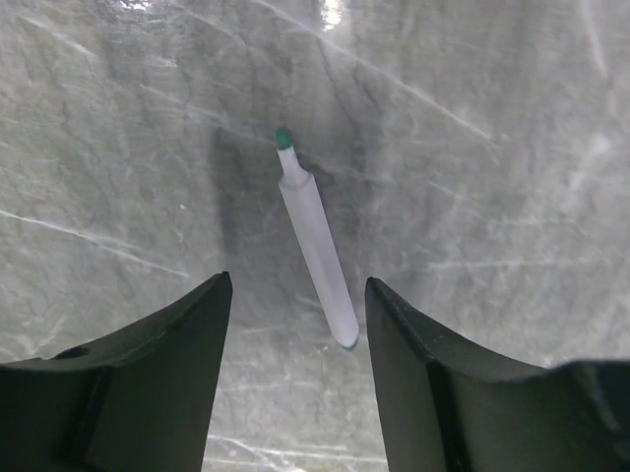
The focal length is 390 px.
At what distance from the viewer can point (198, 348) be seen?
0.107 meters

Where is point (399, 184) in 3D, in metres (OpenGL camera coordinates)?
(0.032, 0.021, -0.146)

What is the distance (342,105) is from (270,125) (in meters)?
0.025

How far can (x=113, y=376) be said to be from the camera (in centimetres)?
6.3

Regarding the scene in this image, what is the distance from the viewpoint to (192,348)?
0.335 feet

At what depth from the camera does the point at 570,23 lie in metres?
0.118

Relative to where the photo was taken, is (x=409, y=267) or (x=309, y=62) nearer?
(x=309, y=62)

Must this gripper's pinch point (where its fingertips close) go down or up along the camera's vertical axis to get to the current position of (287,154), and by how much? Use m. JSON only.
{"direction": "up", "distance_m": 0.047}

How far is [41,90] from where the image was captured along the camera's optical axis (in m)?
0.116

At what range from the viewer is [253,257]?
0.161m

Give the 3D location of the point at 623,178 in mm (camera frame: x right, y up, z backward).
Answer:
(125, 24, -153)

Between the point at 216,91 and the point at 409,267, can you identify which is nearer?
the point at 216,91

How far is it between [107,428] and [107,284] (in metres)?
0.114

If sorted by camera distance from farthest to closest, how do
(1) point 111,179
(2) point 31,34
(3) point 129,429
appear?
(1) point 111,179
(2) point 31,34
(3) point 129,429

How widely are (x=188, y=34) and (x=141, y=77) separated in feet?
0.065

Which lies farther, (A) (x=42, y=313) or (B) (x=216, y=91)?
(A) (x=42, y=313)

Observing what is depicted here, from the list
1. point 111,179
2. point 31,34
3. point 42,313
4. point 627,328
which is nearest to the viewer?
point 31,34

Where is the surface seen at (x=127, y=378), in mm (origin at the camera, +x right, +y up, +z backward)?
(-33, -25, -68)

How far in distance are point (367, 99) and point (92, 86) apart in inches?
3.39

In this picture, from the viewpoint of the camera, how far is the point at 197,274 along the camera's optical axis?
6.43 inches

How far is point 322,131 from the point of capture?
0.131 meters

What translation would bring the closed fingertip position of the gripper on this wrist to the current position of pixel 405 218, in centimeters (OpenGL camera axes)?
(4.3, 2.6, -0.6)

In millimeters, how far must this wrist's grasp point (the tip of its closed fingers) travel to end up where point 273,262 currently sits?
19

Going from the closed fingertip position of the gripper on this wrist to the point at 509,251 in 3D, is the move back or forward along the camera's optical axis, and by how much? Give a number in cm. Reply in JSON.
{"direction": "forward", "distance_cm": 2.2}

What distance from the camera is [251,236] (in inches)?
6.08

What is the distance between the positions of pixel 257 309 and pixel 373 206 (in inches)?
2.84

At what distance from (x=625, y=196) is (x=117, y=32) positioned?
0.197 m
